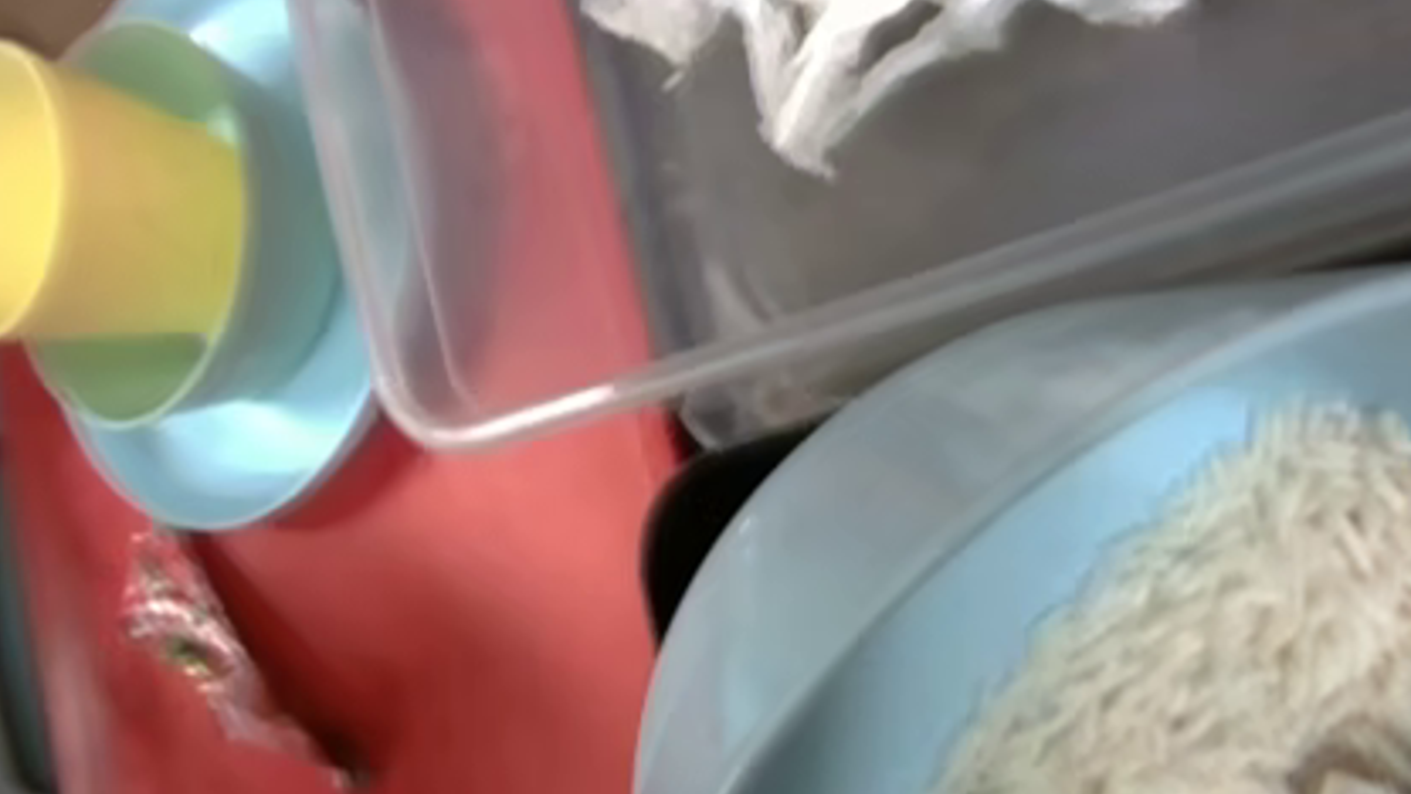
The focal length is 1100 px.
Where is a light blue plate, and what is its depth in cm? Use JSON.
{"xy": [228, 459], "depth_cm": 36.9}
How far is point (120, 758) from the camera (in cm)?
42.2
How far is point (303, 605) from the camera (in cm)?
35.9
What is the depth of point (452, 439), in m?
0.188
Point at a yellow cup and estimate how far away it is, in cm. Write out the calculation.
Position in the image: (79, 205)
Opposite edges: (79, 76), (79, 337)
Apparent span = 337 − 76 = 261 px
Physical span ≈ 6.7 cm
Distance = focal length × physical span / apparent span = 1100 × 6.7 / 261 = 28.2 cm
